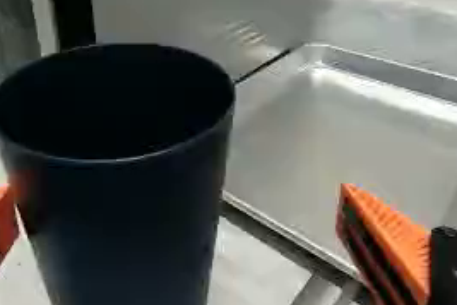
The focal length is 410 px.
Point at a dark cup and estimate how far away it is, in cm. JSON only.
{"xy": [110, 131], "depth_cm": 20.7}
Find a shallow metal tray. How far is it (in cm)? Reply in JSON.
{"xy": [326, 117], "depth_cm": 45.4}
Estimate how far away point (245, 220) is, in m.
0.319
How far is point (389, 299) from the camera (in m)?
0.138
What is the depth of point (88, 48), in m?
0.188
